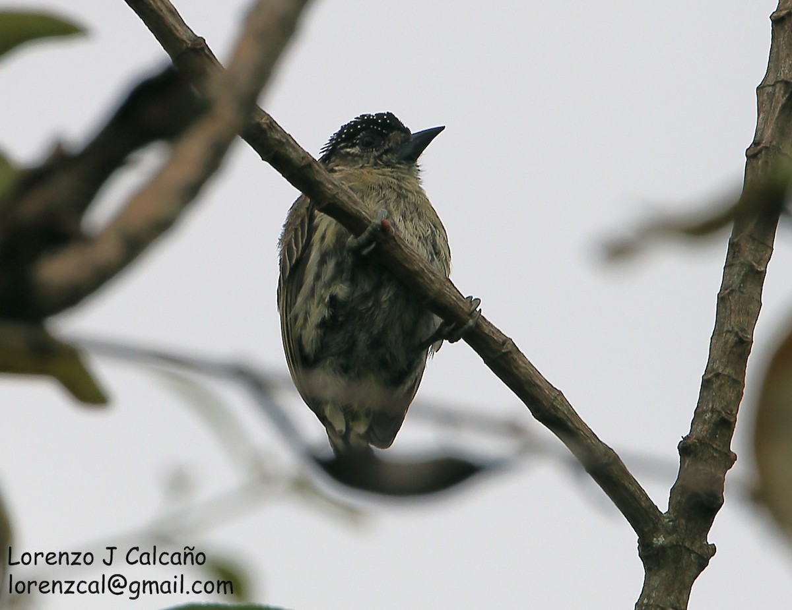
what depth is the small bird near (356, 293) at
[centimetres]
37cm.
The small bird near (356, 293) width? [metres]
0.04m.
